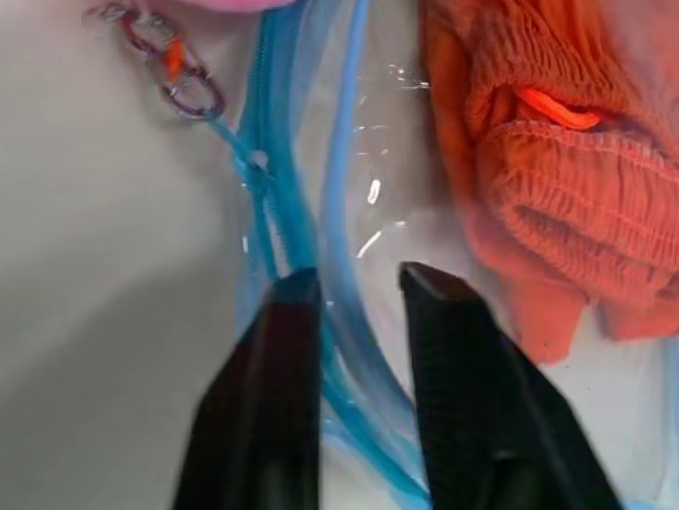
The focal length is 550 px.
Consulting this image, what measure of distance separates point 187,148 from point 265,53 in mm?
28

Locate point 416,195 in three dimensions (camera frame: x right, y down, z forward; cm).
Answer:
(2.2, -1.7, 15.6)

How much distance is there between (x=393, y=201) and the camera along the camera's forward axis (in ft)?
0.495

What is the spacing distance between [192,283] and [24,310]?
1.31 inches

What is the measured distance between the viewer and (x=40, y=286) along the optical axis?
0.104m

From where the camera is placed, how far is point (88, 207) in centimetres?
11.1

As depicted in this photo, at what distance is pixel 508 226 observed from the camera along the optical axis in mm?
142

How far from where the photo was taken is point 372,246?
143 millimetres

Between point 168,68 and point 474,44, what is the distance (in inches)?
3.33

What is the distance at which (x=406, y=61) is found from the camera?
16.6 cm

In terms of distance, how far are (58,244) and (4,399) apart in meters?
0.031

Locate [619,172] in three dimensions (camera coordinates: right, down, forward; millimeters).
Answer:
(71, -21, 140)

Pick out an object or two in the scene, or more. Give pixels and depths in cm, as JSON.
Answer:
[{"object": "cloth", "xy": [599, 182], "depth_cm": 13.8}]

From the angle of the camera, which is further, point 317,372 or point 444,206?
point 444,206

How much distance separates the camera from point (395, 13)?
0.167 meters

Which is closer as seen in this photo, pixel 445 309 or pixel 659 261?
pixel 445 309

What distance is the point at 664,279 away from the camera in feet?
0.521

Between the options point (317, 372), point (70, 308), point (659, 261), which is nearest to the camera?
point (317, 372)
